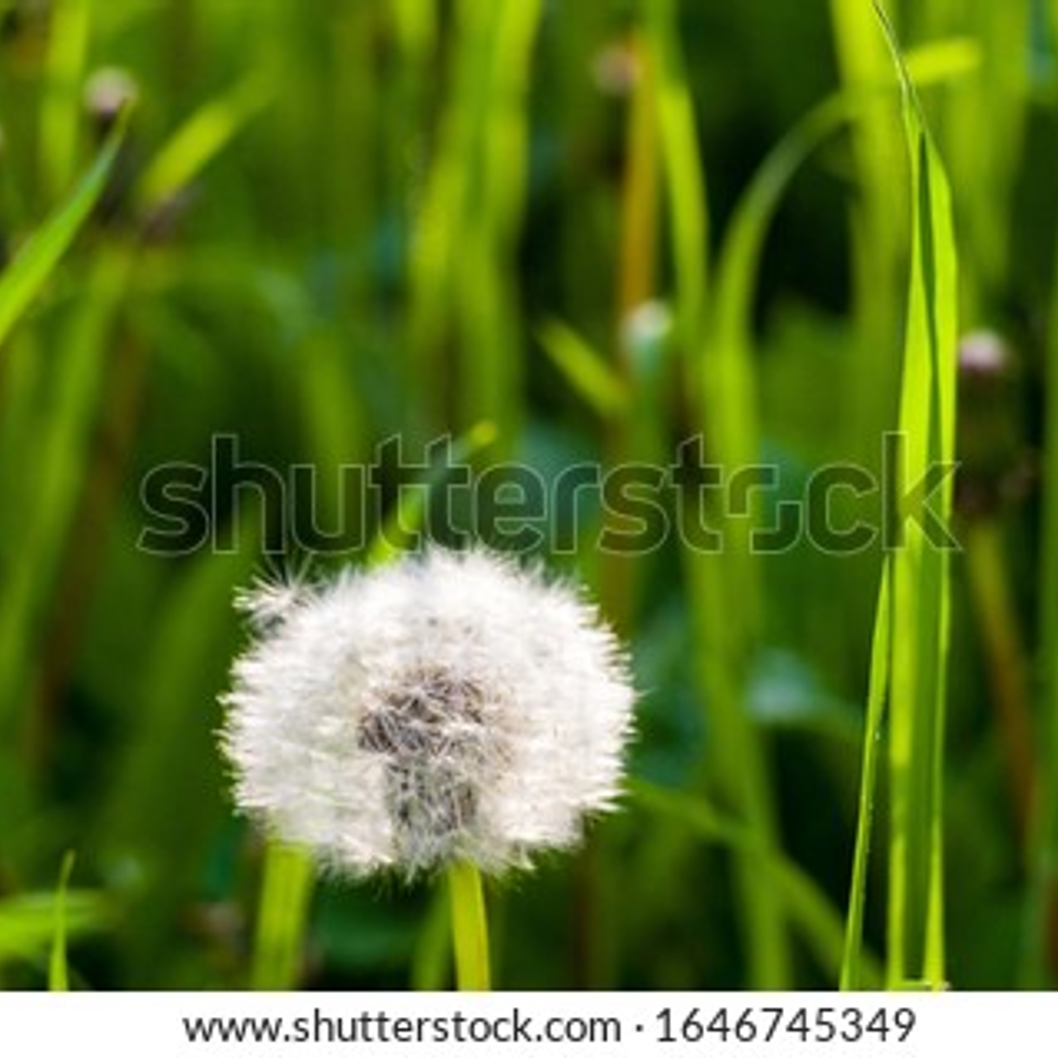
(1) is the green grass blade located at (867,787) more distant from the lens than the grass stalk located at (280,920)
Reply YES or NO.
Solution: NO
(2) Checking: how far is the white dandelion puff from my camera right now (centimetres)?
Solution: Around 40.9 cm
(3) Depth estimate for the dandelion stem located at (469,926), please. I need it in centimetres.
Solution: Around 41.4 cm
(4) Give an estimate of the distance between the point at (87,671) and the dandelion stem located at (469,926). I need it in centimetres.
Solution: Around 33.2 cm
